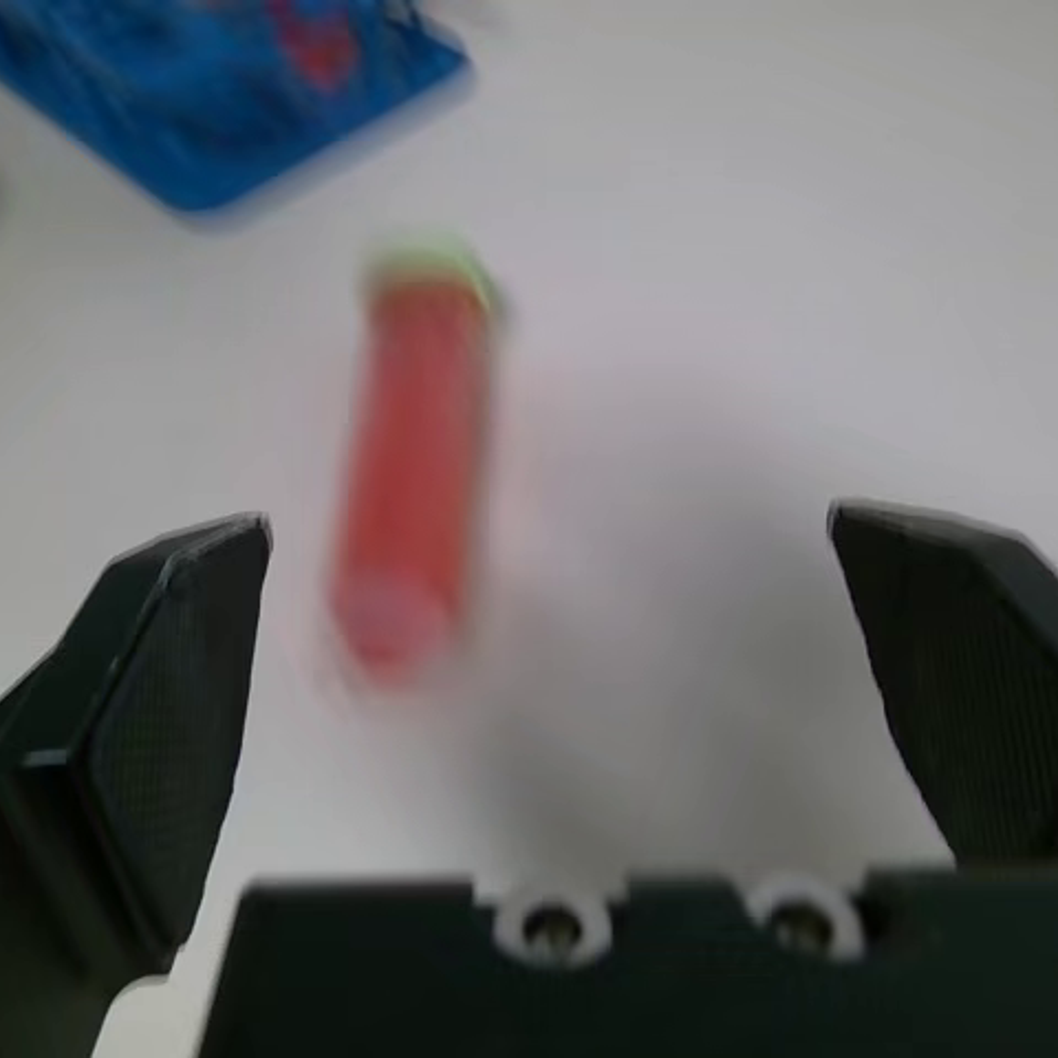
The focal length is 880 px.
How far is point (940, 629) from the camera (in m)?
0.082
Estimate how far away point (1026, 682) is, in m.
0.069
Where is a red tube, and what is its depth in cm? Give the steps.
Location: (415, 457)
Endpoints: (347, 461), (480, 477)
Apparent size = √((480 − 347)² + (477 − 461)²) = 134 px
Real size ≈ 3.2 cm
Depth = focal length × real size ÷ apparent size = 880 × 3.2 ÷ 134 = 21.0 cm
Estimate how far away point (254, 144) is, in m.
0.280
